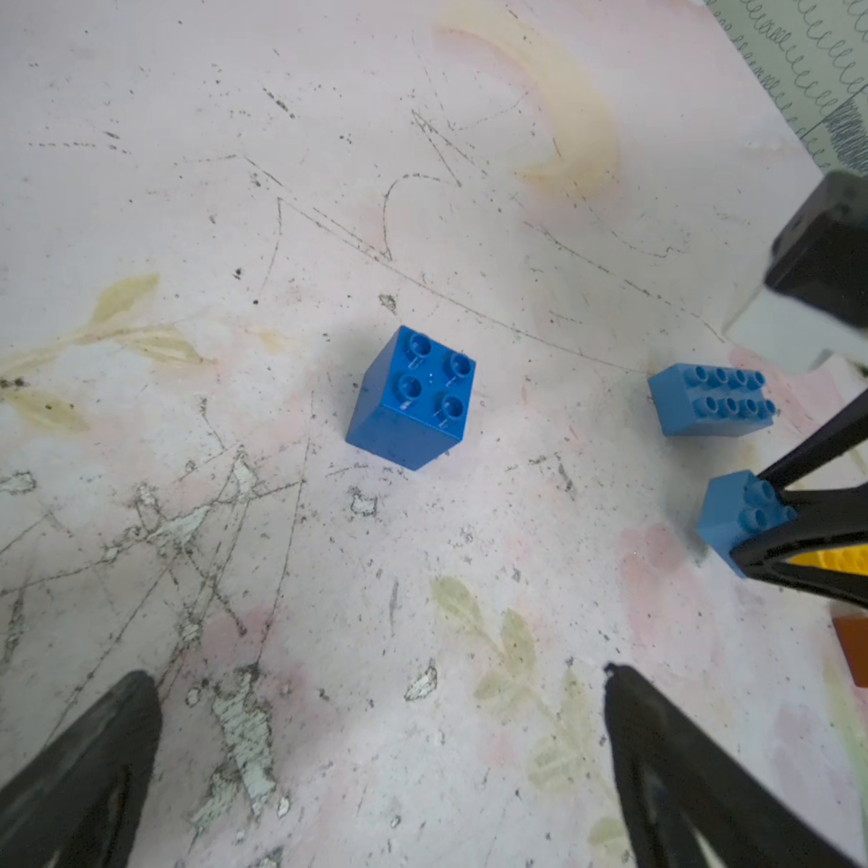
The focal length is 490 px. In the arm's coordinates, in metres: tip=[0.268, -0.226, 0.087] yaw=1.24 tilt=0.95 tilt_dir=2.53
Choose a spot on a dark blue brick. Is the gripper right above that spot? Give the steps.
Dark blue brick: at (409, 399)
Where the gripper would land: (301, 682)
Gap right in the picture ≈ 0.021 m
Gap up in the picture ≈ 0.078 m
Picture right, in the arm's axes = (cos(yaw), sin(yaw)) = (cos(1.24), sin(1.24)) = (0.325, 0.946)
Picture up, in the arm's axes = (-sin(yaw), cos(yaw)) = (-0.946, 0.325)
Move = gap right × picture right + gap up × picture up = 0.021 × (0.325, 0.946) + 0.078 × (-0.946, 0.325) = (-0.067, 0.045) m
Target = tip + move = (0.268, -0.226) + (-0.067, 0.045) = (0.201, -0.181) m
Distance to move = √((-0.067)² + 0.045²) = 0.081 m
Lined up (within 0.02 m)? 0.081 ≥ 0.02, so no
